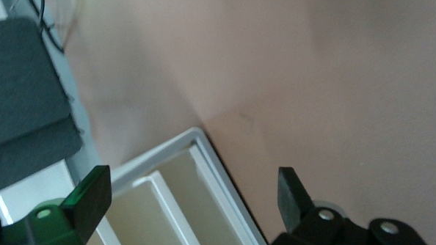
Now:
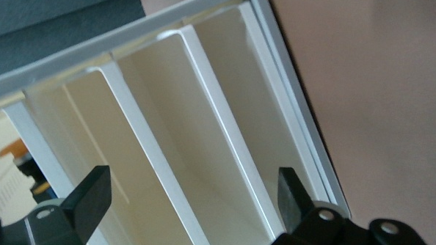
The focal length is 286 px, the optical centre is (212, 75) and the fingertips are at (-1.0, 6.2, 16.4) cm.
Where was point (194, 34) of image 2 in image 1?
[161, 177]
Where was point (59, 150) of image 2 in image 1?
out of view
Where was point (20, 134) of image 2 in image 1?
out of view
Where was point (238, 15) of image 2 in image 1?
[189, 155]
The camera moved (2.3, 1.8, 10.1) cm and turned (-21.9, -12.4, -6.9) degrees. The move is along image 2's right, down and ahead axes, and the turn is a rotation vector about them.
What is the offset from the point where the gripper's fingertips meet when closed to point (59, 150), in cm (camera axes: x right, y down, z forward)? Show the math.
In image 1: out of view, so can't triangulate
Depth ~ 21.4 cm
Right of the camera ~ -11.6 cm
Down from the camera ~ 5.7 cm
From the fingertips = (right, down, depth) - fingertips = (-11.6, 5.7, 21.4) - (-1.0, 6.2, 16.4) = (-10.6, -0.5, 5.0) cm
Would closing now pinch that exact spot? no
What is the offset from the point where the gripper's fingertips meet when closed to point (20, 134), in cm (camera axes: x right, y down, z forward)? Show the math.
In image 1: out of view, so can't triangulate
Depth ~ 18.8 cm
Right of the camera ~ -12.8 cm
Down from the camera ~ 4.0 cm
From the fingertips = (right, down, depth) - fingertips = (-12.8, 4.0, 18.8) - (-1.0, 6.2, 16.4) = (-11.8, -2.2, 2.4) cm
Would closing now pinch that exact spot? no
